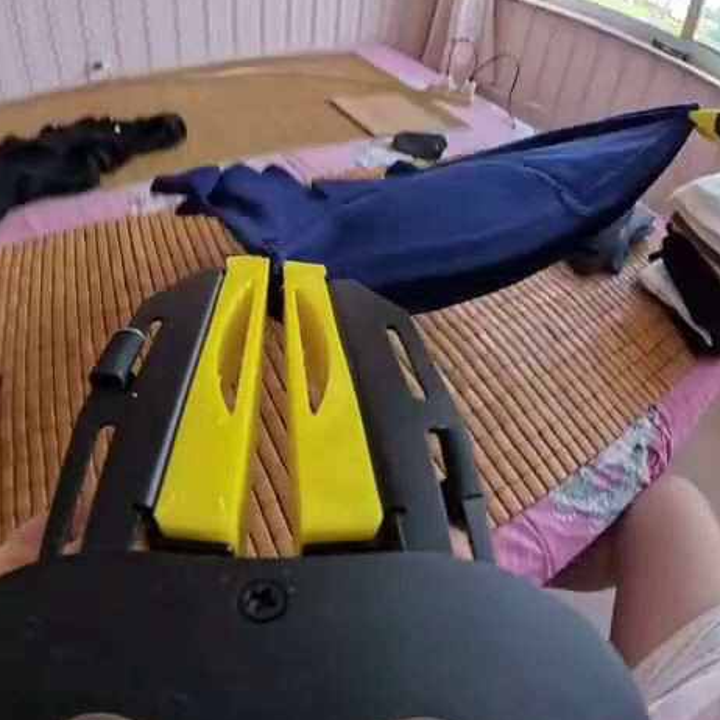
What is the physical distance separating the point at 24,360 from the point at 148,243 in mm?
400

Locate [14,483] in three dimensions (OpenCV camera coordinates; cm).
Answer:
(-52.6, 23.1, 55.3)

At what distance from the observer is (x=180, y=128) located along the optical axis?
4.041 ft

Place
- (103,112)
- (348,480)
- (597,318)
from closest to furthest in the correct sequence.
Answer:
(348,480), (597,318), (103,112)

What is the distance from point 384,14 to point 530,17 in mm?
870

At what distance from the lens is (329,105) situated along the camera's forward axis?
1.506 metres

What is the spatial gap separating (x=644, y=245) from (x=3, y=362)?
1.691 meters

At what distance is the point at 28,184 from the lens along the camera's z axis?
0.900 metres

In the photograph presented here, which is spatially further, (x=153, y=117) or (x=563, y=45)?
(x=563, y=45)

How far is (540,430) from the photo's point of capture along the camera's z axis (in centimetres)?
79.1

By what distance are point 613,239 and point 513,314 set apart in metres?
0.393

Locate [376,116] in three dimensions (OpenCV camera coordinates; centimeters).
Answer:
(8.8, -90.2, 147.8)

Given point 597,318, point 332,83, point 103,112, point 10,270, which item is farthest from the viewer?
point 332,83

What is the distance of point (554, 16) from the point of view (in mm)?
1775

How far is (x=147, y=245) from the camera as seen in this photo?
910 mm

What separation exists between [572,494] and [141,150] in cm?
144.0

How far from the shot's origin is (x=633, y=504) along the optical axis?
745 millimetres

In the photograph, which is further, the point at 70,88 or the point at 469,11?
the point at 469,11

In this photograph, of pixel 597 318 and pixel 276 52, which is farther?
pixel 276 52

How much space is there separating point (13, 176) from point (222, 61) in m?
1.334

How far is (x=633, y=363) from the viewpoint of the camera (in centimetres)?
92.1

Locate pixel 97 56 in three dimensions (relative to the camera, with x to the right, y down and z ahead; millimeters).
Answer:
(-1215, -1389, 1458)

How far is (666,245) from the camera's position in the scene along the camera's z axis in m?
0.987
